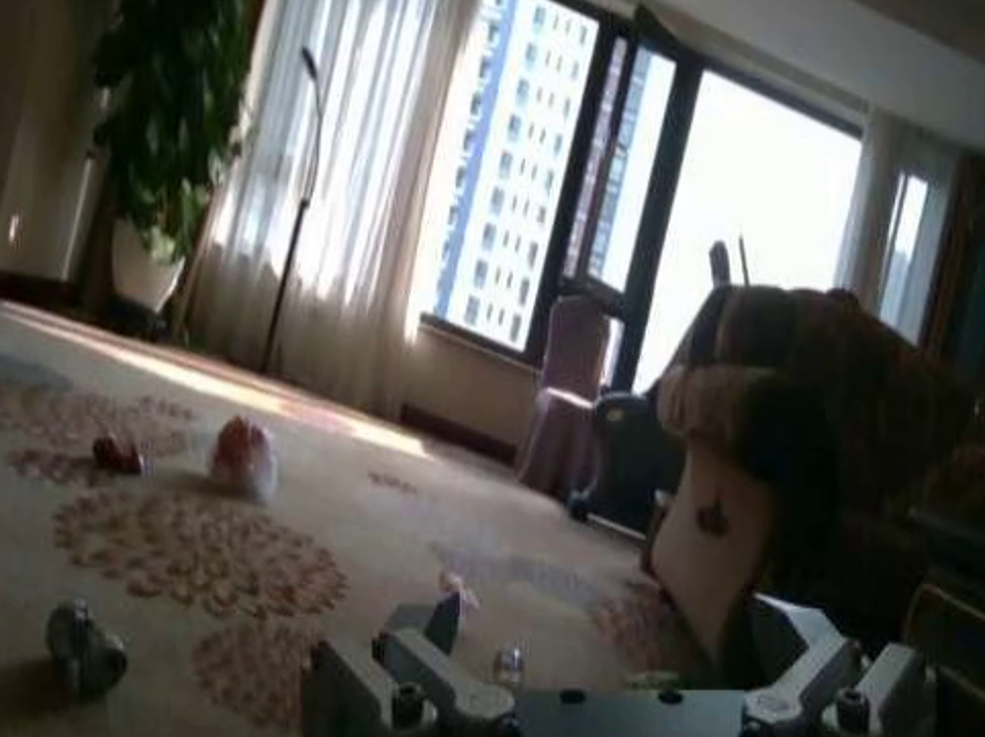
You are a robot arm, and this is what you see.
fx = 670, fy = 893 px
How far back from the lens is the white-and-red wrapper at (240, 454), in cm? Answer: 176.6
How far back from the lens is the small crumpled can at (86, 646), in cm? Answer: 87.5
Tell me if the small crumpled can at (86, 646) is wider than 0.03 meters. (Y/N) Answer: Y
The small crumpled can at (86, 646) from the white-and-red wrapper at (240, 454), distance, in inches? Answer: 36.7
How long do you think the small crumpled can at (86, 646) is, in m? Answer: 0.123
